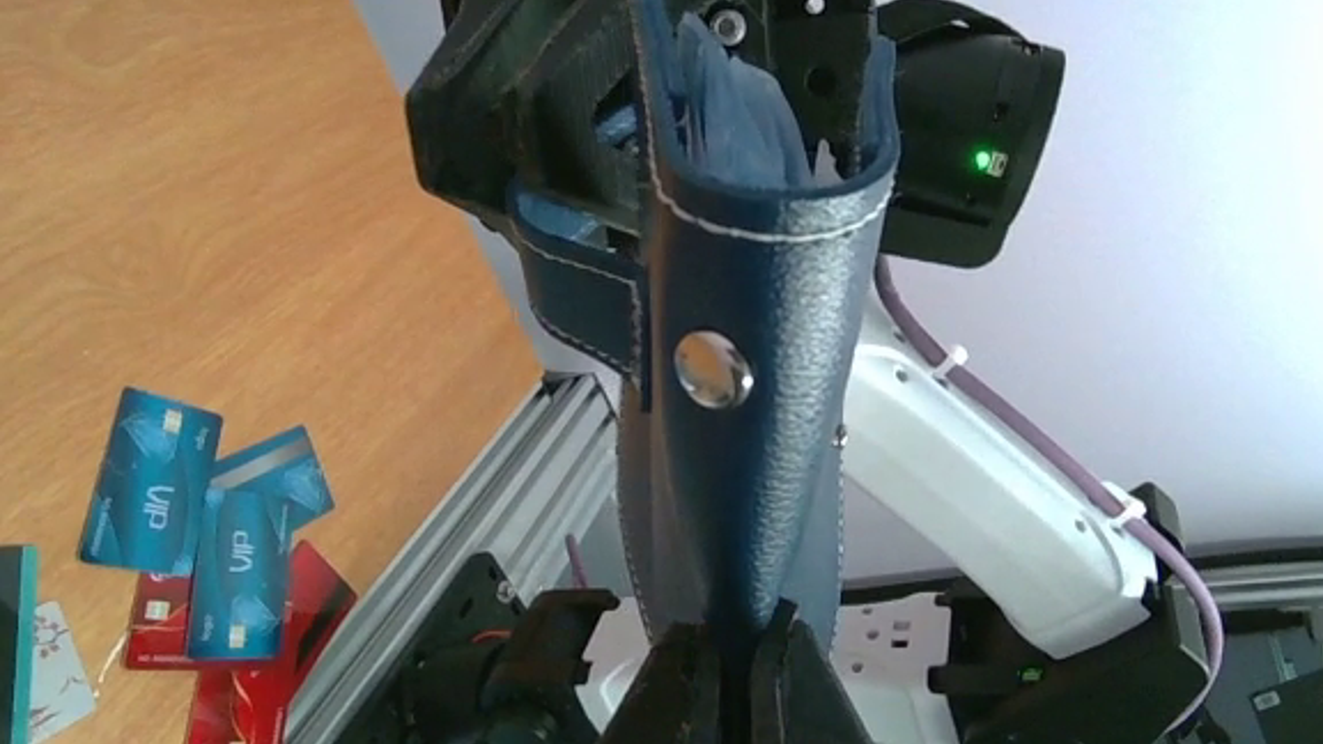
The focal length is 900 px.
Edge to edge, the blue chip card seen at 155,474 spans 0.05 m.
